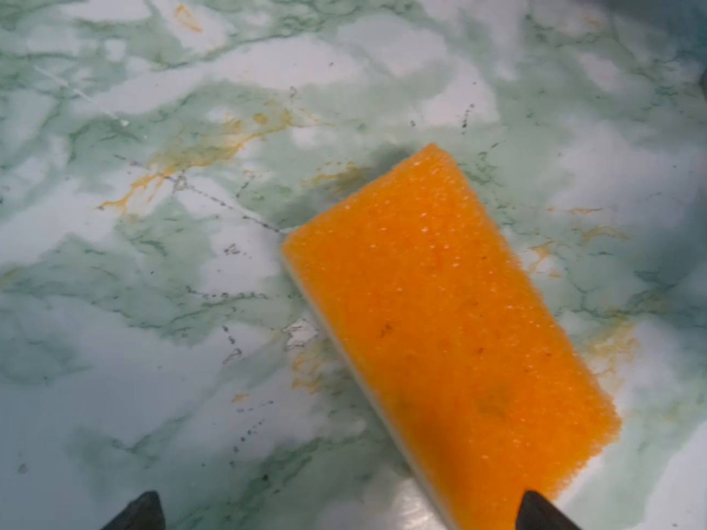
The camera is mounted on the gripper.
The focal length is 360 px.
The gripper is lined up with the orange foam sponge near column 494, row 407 once it moves 52 millimeters right and 6 millimeters up.
Along where the gripper points, the separation between its tips and the orange foam sponge near column 494, row 407 is 30 millimeters.
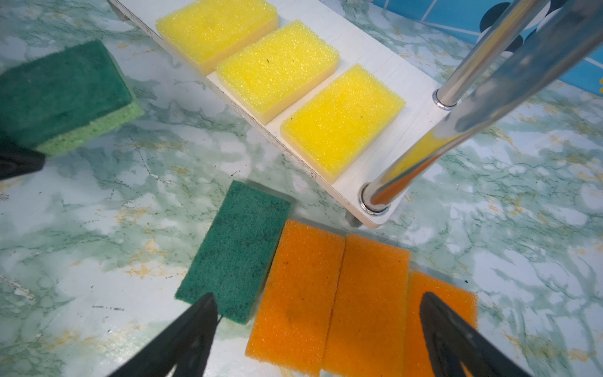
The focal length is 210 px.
The gripper is lined up with the green sponge near column 67, row 98 once it moves 180 millimeters left and 69 millimeters up.
Along where the gripper points, the separation between its tips and the green sponge near column 67, row 98 is 102 millimeters.
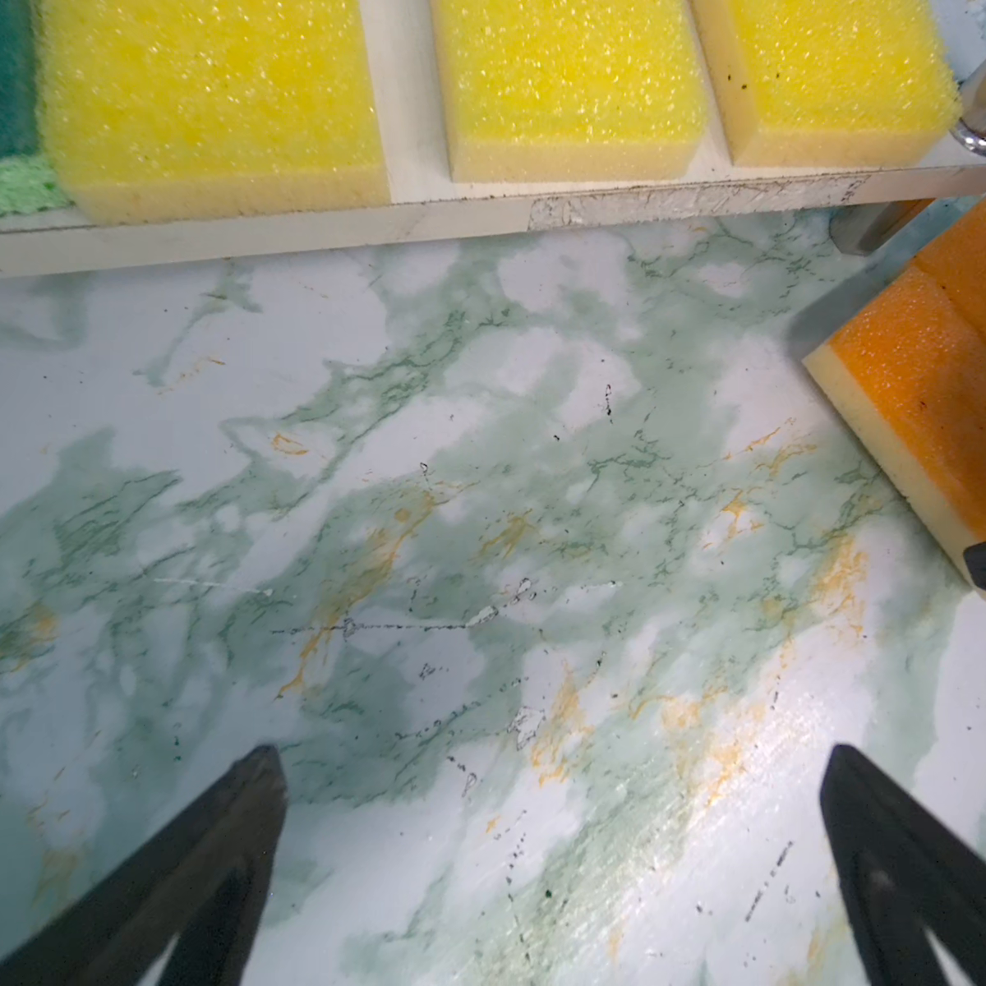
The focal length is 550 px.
The gripper is lined up with the green sponge near column 25, row 182 once it moves 114 millimeters left and 84 millimeters up.
Along where the gripper points, the separation between its tips and the green sponge near column 25, row 182 is 74 millimeters.
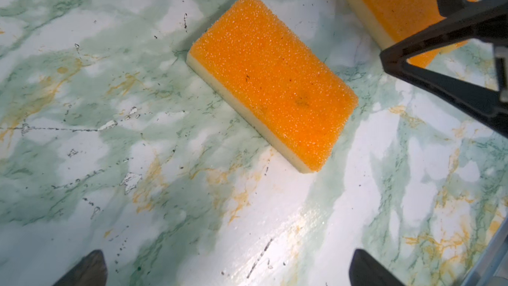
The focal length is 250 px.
The gripper is lined up with the orange foam sponge near column 249, row 57 once it moves 18 millimeters right and 45 millimeters up.
Along where the gripper points, the separation between its tips and the orange foam sponge near column 249, row 57 is 112 millimeters.
